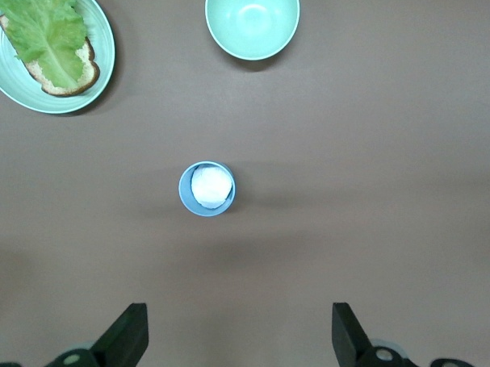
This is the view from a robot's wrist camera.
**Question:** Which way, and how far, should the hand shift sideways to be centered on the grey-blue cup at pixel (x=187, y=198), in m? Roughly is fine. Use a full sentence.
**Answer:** The TCP must translate sideways to align with the grey-blue cup at pixel (x=187, y=198), by 0.11 m to the left.

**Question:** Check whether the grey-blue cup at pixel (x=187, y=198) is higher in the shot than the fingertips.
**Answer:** Yes.

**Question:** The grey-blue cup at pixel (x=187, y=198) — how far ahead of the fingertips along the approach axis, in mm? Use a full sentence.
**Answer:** Along the tool axis, the grey-blue cup at pixel (x=187, y=198) sits beyond the tool tip by 353 mm.

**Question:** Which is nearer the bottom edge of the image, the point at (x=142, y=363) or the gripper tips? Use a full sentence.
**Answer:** The point at (x=142, y=363) is closer to the bottom edge than the gripper tips.

